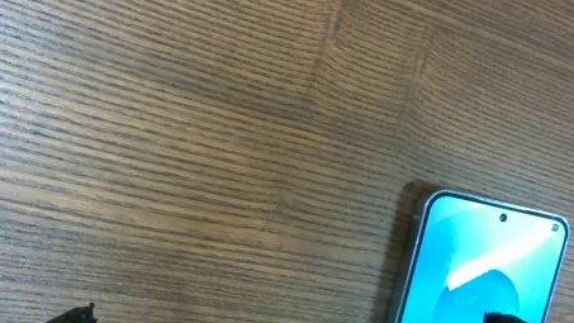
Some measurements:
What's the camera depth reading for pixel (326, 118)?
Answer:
It's roughly 14.5cm from the lens.
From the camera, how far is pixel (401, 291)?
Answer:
15.2cm.
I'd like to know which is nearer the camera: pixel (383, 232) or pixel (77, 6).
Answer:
It's pixel (77, 6).
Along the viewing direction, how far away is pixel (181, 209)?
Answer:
Roughly 13.4cm from the viewpoint.
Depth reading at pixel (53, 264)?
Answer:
I'd estimate 12.6cm.
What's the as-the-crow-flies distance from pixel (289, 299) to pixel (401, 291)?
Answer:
4.3cm or so.
